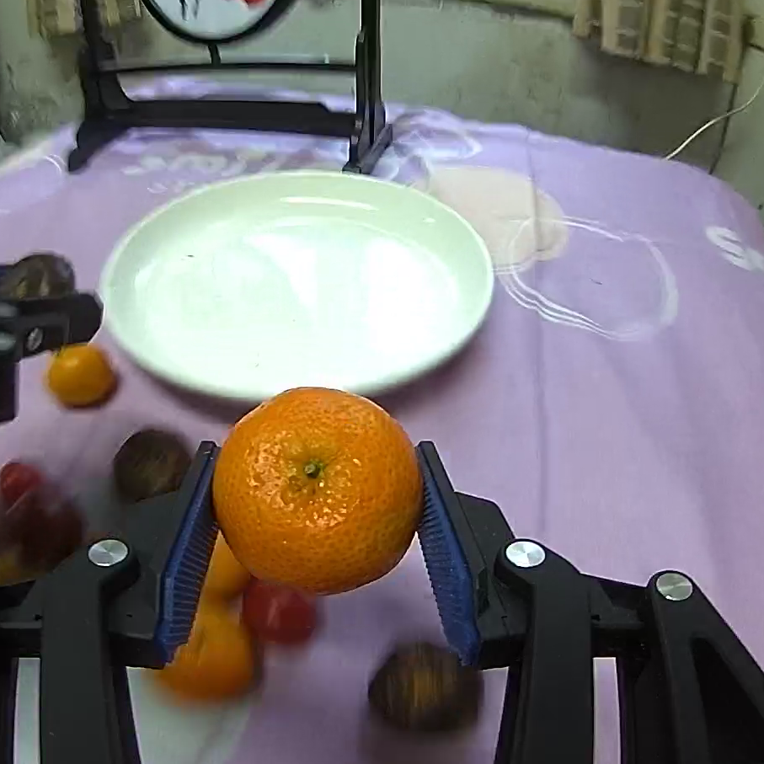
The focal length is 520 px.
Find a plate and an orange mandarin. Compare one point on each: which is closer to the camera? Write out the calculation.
Plate: at (182, 273), depth: about 37.3 cm
Orange mandarin: at (317, 489), depth: about 9.2 cm
Depths: 9.2 < 37.3
Closer: orange mandarin
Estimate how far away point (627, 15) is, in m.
0.62
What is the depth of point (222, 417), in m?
0.28
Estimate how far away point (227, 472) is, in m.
0.10
